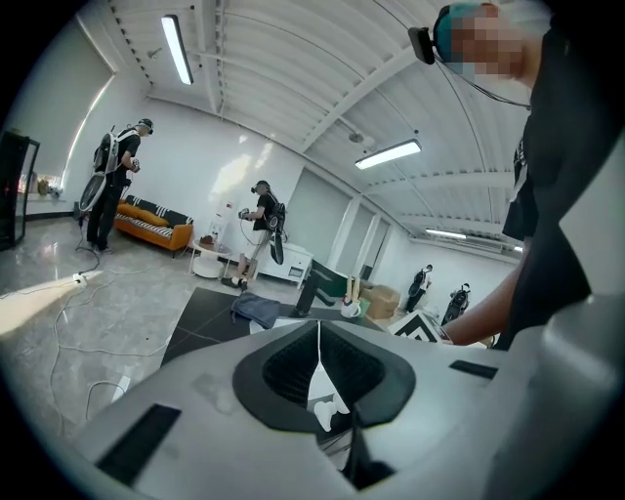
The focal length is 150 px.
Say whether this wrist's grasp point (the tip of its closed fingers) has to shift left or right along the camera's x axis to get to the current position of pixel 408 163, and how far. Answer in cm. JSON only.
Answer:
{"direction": "right", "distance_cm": 162.6}

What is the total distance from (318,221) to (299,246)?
2.828 ft

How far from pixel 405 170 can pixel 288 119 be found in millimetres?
2310

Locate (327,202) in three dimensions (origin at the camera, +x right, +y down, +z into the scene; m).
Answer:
(0.323, -1.157, 3.537)

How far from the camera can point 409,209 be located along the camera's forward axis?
3638 millimetres

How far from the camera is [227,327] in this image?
0.319 meters

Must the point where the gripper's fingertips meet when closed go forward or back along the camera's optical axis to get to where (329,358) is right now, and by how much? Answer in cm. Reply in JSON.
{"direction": "back", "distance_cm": 1.9}

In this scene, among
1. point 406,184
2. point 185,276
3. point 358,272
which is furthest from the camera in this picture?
point 358,272

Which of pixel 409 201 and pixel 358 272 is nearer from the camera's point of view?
pixel 409 201

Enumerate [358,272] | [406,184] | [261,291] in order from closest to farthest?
[261,291]
[406,184]
[358,272]

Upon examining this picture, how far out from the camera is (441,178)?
1.922 m

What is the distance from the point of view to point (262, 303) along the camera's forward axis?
488 millimetres

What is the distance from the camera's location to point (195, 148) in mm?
2039

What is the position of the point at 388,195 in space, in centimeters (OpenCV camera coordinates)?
(189.5, -138.3, 344.9)

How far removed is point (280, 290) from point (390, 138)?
3.077 m

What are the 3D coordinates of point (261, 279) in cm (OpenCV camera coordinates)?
(-102.1, 58.4, 270.4)

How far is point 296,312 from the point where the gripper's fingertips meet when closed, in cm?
48.4

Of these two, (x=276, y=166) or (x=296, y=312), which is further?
(x=276, y=166)

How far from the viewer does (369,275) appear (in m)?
4.489

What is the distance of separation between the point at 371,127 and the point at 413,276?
4276 mm

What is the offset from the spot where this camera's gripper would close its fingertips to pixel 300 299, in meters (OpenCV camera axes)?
(-0.065, 0.147, 0.460)

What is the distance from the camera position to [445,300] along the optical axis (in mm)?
3166

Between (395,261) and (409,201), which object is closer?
(409,201)

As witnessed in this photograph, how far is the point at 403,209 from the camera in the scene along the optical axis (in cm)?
380.1

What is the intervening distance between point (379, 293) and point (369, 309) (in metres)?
0.412

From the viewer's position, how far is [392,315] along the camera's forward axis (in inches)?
123.25

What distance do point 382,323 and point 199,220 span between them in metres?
4.166
